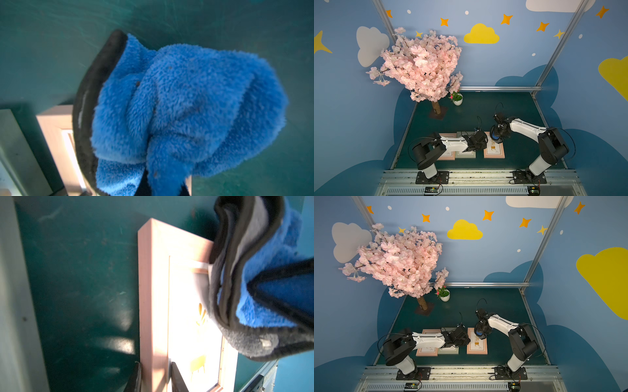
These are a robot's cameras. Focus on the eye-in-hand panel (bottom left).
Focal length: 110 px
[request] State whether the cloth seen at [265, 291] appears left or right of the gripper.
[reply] right
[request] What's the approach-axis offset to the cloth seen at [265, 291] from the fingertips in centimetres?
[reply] 2.6 cm
